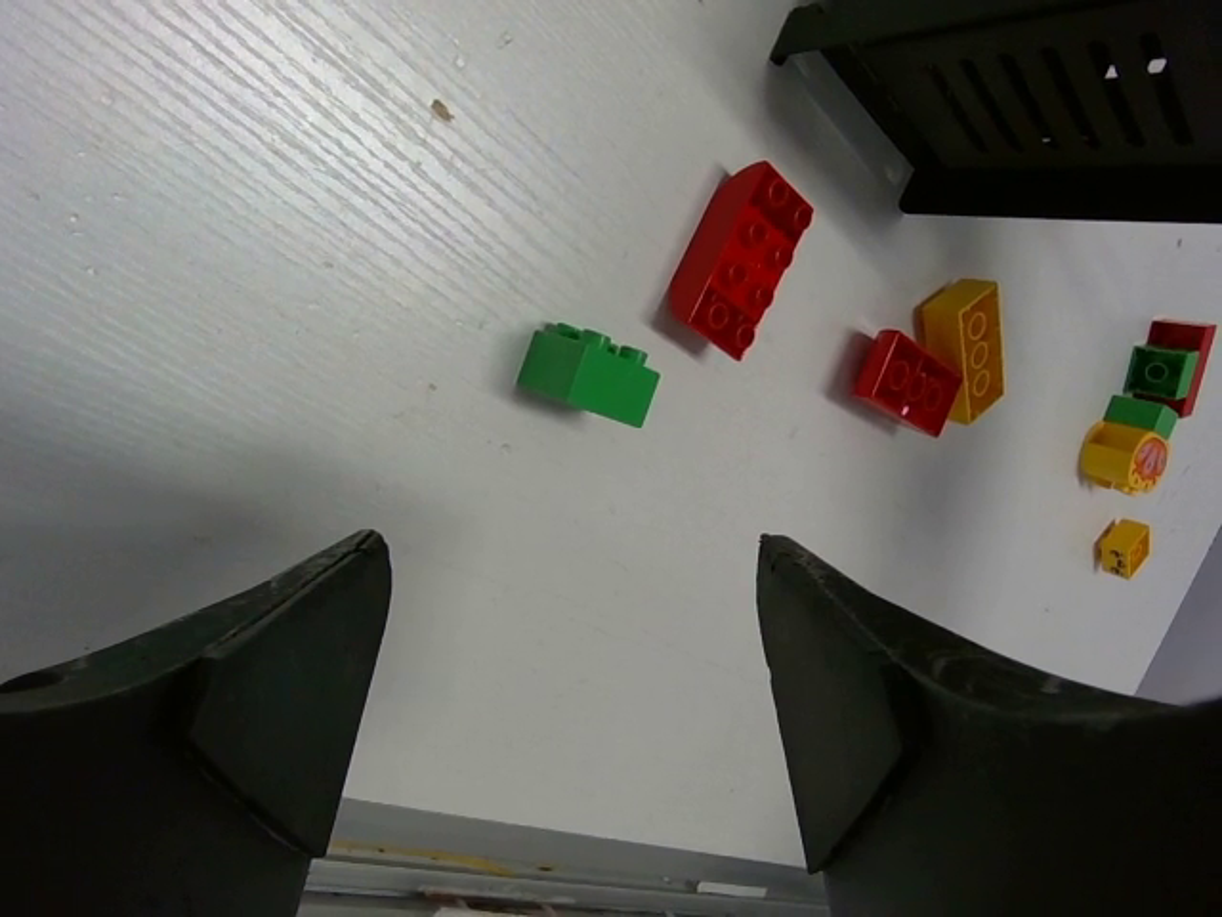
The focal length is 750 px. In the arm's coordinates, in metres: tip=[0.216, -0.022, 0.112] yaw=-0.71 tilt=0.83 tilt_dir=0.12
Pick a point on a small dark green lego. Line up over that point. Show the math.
Small dark green lego: at (575, 367)
Where the gripper would land: (383, 437)
Gap right in the image ≈ 0.051 m
Gap up in the image ≈ 0.021 m
Image right, in the arm's axes = (cos(yaw), sin(yaw)) = (cos(-0.71), sin(-0.71)) = (0.758, -0.652)
Image up, in the arm's axes = (-sin(yaw), cos(yaw)) = (0.652, 0.758)
Move = gap right * image right + gap up * image up = 0.051 * (0.758, -0.652) + 0.021 * (0.652, 0.758) = (0.052, -0.017) m
Target = tip + move = (0.216, -0.022) + (0.052, -0.017) = (0.268, -0.039) m
Distance to move = sqrt(0.052^2 + (-0.017)^2) = 0.055 m
Lined up to begin with (within 0.02 m)? 0.055 >= 0.02, so no
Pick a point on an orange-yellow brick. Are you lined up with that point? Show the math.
Orange-yellow brick: at (961, 319)
Where the gripper would land: (383, 437)
Gap right in the image ≈ 0.265 m
Gap up in the image ≈ 0.021 m
Image right, in the arm's axes = (cos(yaw), sin(yaw)) = (cos(-0.71), sin(-0.71)) = (0.758, -0.652)
Image up, in the arm's axes = (-sin(yaw), cos(yaw)) = (0.652, 0.758)
Move = gap right * image right + gap up * image up = 0.265 * (0.758, -0.652) + 0.021 * (0.652, 0.758) = (0.215, -0.157) m
Target = tip + move = (0.216, -0.022) + (0.215, -0.157) = (0.431, -0.179) m
Distance to move = sqrt(0.215^2 + (-0.157)^2) = 0.266 m
Lined up (within 0.02 m)? 0.266 >= 0.02, so no
